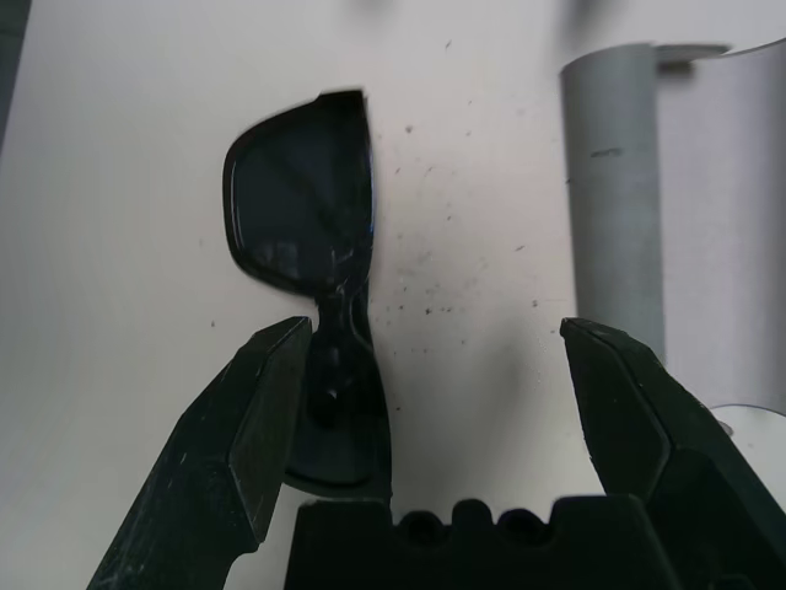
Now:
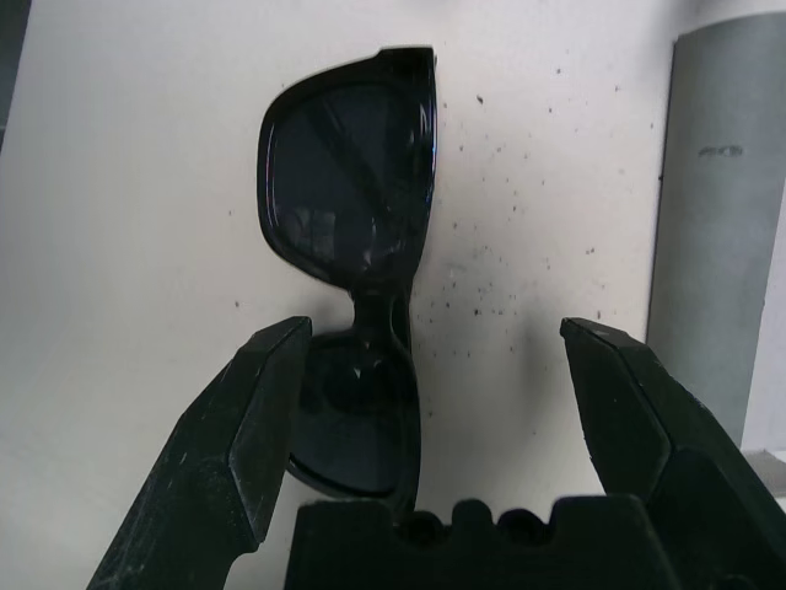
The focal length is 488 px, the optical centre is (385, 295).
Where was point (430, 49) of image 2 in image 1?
[359, 92]
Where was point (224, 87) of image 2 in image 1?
[189, 136]
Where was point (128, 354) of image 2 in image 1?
[116, 379]
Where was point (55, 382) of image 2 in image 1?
[48, 413]
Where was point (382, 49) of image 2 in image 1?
[321, 94]
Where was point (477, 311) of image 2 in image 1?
[428, 311]
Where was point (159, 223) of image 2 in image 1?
[138, 256]
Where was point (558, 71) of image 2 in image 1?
[470, 102]
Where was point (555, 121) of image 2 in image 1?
[473, 142]
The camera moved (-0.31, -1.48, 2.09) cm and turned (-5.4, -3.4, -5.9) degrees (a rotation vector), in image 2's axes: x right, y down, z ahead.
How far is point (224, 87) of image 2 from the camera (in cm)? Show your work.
In image 1: (189, 136)
Lens distortion: small
Corrected for the turn = (189, 136) rotated by (5.4, 3.4, 5.9) degrees = (235, 69)
Disparity in y = 69 - 87 = -18 px
Pixels from centre = 69 - 295 = -226 px
Depth = (focal length * move down - pixels from centre * move ahead) / disparity = (488 * (-1.48) - (-226) * 2.09) / (-18) = (-722.24 - (-472.34)) / (-18) = -249.9 / (-18) = 13.9 cm
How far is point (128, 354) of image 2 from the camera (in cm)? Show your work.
In image 1: (116, 379)
Lens distortion: small
Corrected for the turn = (116, 379) rotated by (5.4, 3.4, 5.9) degrees = (150, 305)
Disparity in y = 305 - 354 = -49 px
Pixels from centre = 305 - 295 = 10 px
Depth = (focal length * move down - pixels from centre * move ahead) / disparity = (488 * (-1.48) - 10 * 2.09) / (-49) = (-722.24 - 20.9) / (-49) = -743.14 / (-49) = 15.2 cm
